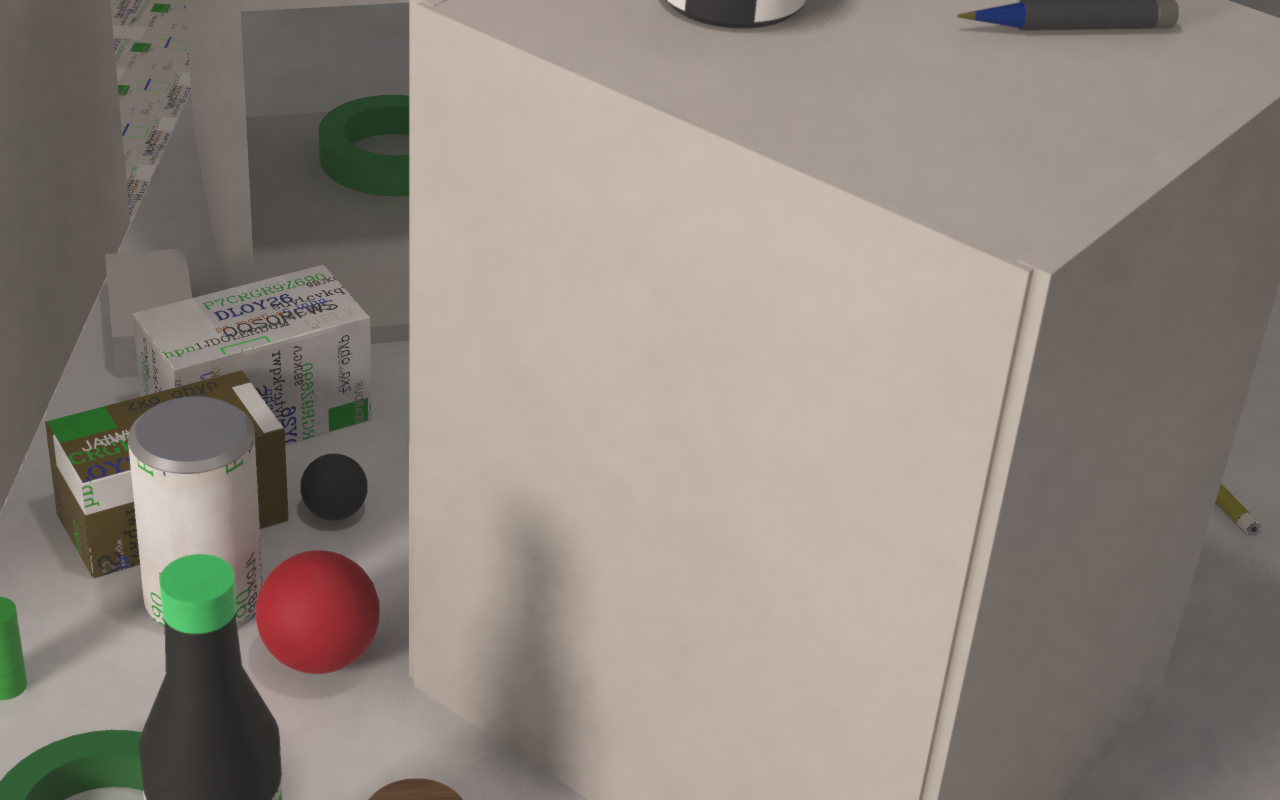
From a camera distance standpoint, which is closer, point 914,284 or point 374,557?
point 914,284

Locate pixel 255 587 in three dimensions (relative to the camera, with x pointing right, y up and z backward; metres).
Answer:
(-0.215, -0.105, -1.154)

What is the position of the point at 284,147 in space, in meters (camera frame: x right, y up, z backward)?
(-0.269, 0.191, -1.568)

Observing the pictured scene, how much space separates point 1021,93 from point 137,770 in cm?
55.2

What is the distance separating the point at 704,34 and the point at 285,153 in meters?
0.74

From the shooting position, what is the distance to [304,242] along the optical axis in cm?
146.1

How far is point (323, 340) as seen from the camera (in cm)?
126.4

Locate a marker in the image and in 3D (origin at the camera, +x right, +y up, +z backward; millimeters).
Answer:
(1080,14), at (193, 169, -905)

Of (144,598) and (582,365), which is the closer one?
(582,365)

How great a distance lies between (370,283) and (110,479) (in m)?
0.32

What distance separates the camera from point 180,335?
124.3 centimetres

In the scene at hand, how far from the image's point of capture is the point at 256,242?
1.46 m

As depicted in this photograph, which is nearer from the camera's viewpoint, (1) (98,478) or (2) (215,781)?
(2) (215,781)

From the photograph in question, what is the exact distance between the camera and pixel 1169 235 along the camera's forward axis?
83.4 centimetres

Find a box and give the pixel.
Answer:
(272, 345)

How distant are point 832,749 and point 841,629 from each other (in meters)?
0.07

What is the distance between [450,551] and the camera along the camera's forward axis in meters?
1.05

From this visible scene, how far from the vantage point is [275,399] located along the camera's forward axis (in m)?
1.27

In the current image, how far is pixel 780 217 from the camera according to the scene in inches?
31.94
